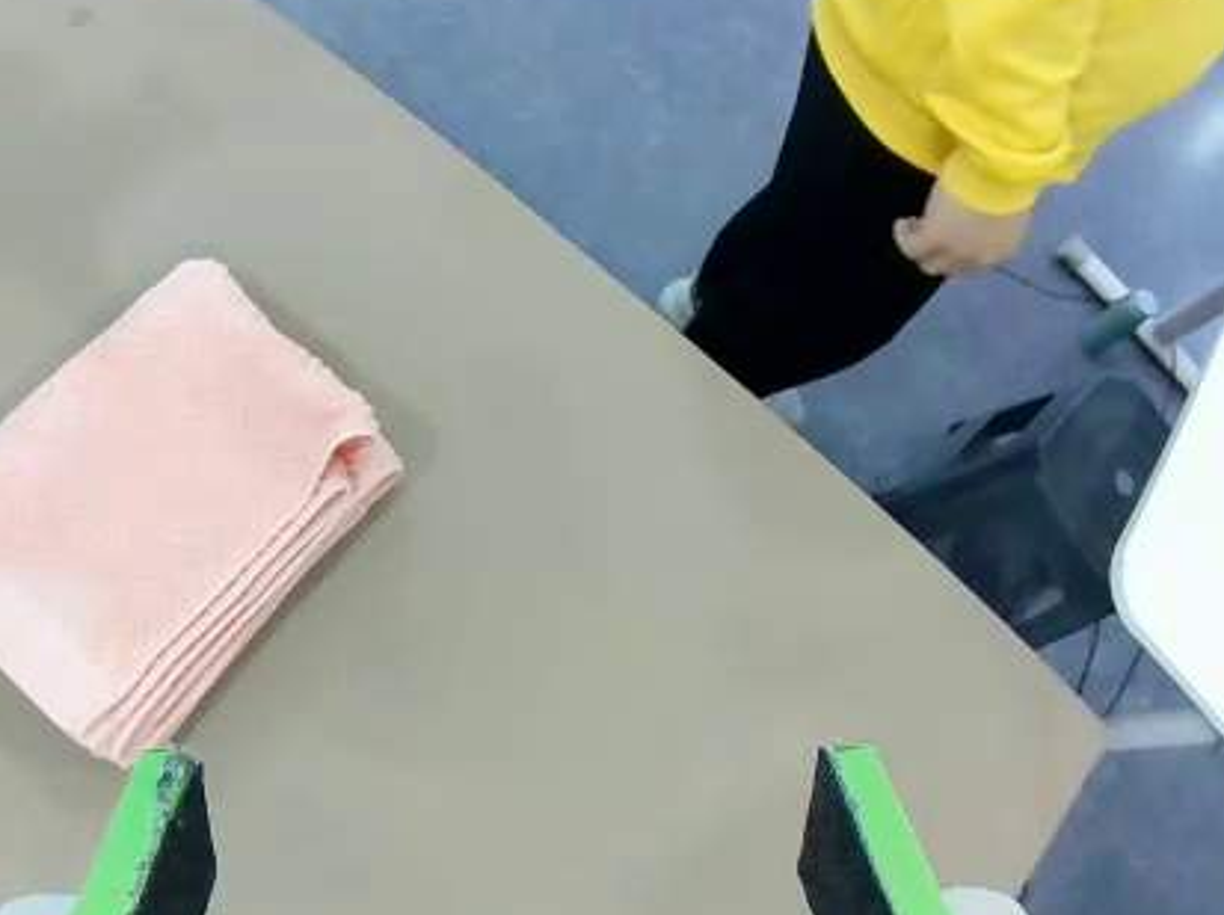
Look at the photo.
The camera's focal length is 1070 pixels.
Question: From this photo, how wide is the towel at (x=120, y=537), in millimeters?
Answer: Roughly 254 mm.

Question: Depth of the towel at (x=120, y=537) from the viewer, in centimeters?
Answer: The camera is 60.2 cm from the towel at (x=120, y=537).

